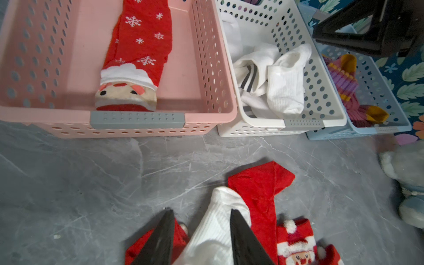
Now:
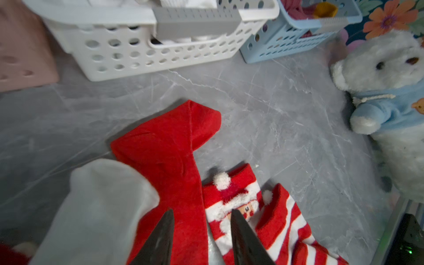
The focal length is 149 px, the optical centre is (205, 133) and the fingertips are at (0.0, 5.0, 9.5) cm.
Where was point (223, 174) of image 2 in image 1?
[291, 221]
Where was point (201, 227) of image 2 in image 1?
[273, 256]
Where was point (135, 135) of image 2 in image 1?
[242, 176]
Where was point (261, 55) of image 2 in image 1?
[322, 137]
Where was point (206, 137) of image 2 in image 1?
[280, 189]
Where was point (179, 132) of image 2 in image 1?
[267, 182]
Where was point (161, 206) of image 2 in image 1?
[251, 230]
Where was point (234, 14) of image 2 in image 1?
[321, 123]
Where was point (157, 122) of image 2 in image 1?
[255, 172]
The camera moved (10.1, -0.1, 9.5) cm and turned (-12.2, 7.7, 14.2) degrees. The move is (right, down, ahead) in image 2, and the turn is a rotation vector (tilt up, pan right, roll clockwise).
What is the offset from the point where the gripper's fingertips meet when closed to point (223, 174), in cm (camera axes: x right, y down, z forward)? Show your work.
In image 1: (291, 221)
Lens distortion: small
Without the rotation = (291, 221) rotated by (12.2, -7.7, -14.2) degrees = (273, 161)
Shift in x = 273 - 223 = 50 px
Pixels from centre = 273 - 205 = 68 px
Depth = (focal length · move right - pixels from centre · move ahead) / shift = (149 · 10.1 - 68 · 9.5) / 50 = (1504.9 - 646) / 50 = 858.9 / 50 = 17.2 cm
Right of the camera ≈ 2.1 cm
Down from the camera ≈ 4.4 cm
From the fingertips = (right, down, depth) - fingertips = (2.1, 4.4, 17.2) - (0.0, 5.0, 9.5) = (2.1, -0.6, 7.7) cm
Between the fingers? no
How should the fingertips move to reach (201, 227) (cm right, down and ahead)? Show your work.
In image 1: (273, 256)
Lens distortion: small
Without the rotation = (273, 256) rotated by (12.2, -7.7, -14.2) degrees = (263, 192)
Shift in x = 263 - 201 = 62 px
Pixels from centre = 263 - 205 = 58 px
Depth = (focal length · move right - pixels from centre · move ahead) / shift = (149 · 10.1 - 58 · 9.5) / 62 = (1504.9 - 551) / 62 = 953.9 / 62 = 15.4 cm
Right of the camera ≈ -0.3 cm
Down from the camera ≈ 9.2 cm
From the fingertips = (right, down, depth) - fingertips = (-0.3, 9.2, 15.4) - (0.0, 5.0, 9.5) = (-0.3, 4.2, 5.9) cm
Between the fingers? no
